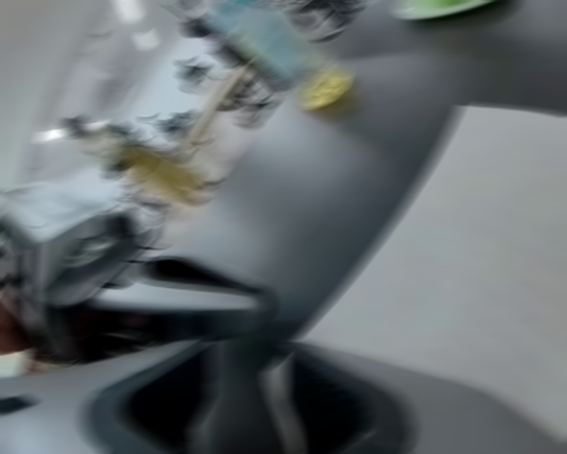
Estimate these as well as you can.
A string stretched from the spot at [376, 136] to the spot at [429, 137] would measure 4.9 centimeters.
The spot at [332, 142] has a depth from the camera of 22.3 centimeters.
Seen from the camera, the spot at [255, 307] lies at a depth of 11.9 centimeters.
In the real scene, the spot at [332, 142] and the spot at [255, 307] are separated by 18.6 centimeters, point to point.
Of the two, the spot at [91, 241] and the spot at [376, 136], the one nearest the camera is the spot at [91, 241].
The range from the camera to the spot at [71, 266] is 9.1 centimeters.
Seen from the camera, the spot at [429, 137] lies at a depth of 14.5 centimeters.
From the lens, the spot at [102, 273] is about 10.5 centimeters away.
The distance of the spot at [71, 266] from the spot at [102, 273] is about 2.1 centimeters.
